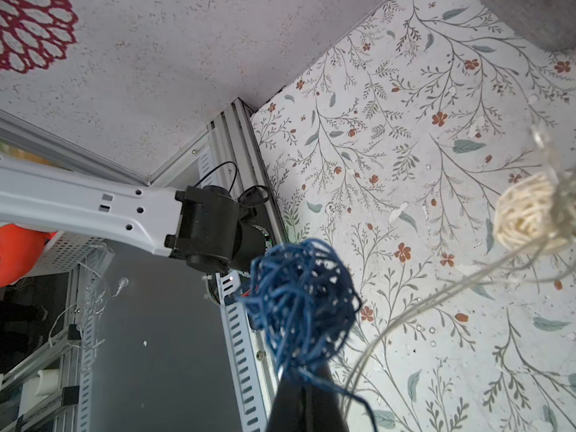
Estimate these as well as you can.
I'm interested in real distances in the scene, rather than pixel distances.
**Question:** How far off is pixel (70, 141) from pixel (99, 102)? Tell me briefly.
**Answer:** About 105 millimetres.

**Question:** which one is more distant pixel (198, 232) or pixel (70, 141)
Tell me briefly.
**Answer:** pixel (70, 141)

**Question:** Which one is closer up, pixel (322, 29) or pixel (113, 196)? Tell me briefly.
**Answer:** Should be pixel (113, 196).

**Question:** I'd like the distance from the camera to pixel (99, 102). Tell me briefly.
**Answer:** Around 542 millimetres.

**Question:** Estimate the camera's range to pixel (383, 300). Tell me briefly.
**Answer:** 333 millimetres from the camera.

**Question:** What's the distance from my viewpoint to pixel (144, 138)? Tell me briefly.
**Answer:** The depth is 626 millimetres.

